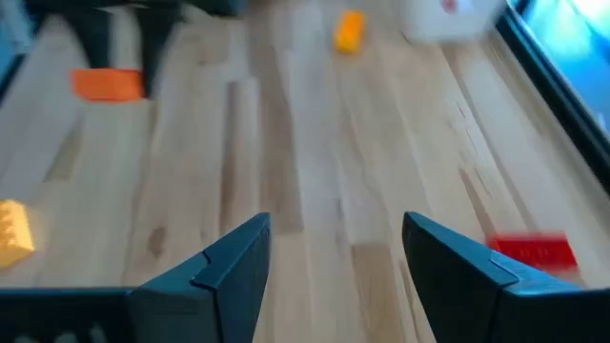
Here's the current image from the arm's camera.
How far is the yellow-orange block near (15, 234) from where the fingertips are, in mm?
About 371 mm
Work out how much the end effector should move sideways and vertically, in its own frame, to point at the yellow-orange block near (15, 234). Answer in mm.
Left: 309 mm and down: 112 mm
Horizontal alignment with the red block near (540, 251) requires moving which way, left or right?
Right
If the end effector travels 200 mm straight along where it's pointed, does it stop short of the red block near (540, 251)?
No
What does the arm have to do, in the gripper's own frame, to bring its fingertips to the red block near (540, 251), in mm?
Right: 198 mm, down: 108 mm and forward: 139 mm
